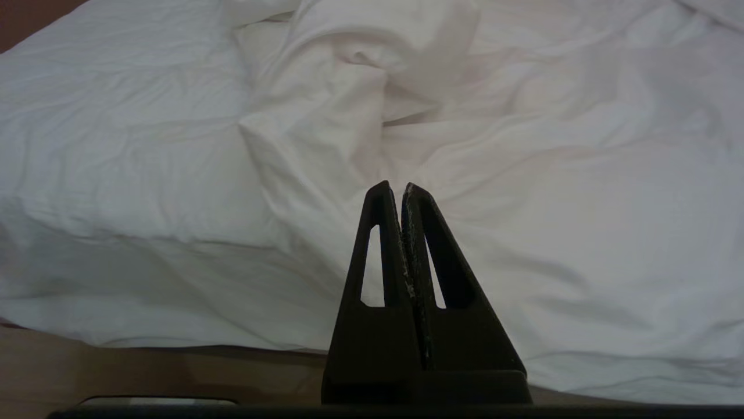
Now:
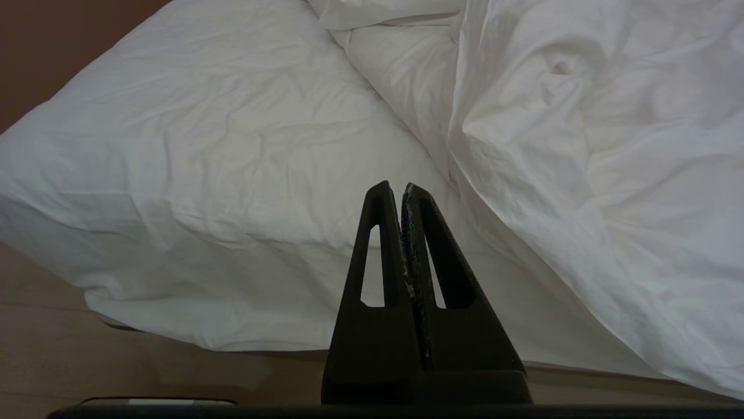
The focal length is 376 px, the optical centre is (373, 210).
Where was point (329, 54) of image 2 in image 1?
[228, 52]
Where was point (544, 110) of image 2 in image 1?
[324, 101]
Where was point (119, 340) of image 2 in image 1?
[44, 339]
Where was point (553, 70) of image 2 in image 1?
[351, 59]
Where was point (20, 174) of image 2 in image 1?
out of view
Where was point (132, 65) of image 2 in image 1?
[23, 63]
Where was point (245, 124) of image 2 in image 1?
[116, 121]
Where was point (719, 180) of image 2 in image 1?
[548, 171]
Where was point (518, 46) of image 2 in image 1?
[298, 37]
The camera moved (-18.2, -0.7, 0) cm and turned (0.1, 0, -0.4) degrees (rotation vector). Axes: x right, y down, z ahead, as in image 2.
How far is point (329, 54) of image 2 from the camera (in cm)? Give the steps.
Same point in image 1: (228, 52)
Lens distortion: small
Without the rotation = (228, 52) rotated by (-0.1, 0, 0.4) degrees = (229, 52)
Parallax in x = 229 - 329 = -100 px
Pixels from centre = 229 - 373 = -144 px
Depth = (focal length × move right - pixels from centre × move ahead) / parallax = (376 × (-18.2) - (-144) × 0) / (-100) = (-6843.2 - 0) / (-100) = -6843.2 / (-100) = 68.4 cm
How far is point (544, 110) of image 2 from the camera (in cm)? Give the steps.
Same point in image 1: (324, 101)
Lens distortion: small
Without the rotation = (324, 101) rotated by (-0.1, 0, 0.4) degrees = (325, 101)
Parallax in x = 325 - 544 = -219 px
Pixels from centre = 325 - 373 = -48 px
Depth = (focal length × move right - pixels from centre × move ahead) / parallax = (376 × (-18.2) - (-48) × 0) / (-219) = (-6843.2 - 0) / (-219) = -6843.2 / (-219) = 31.2 cm
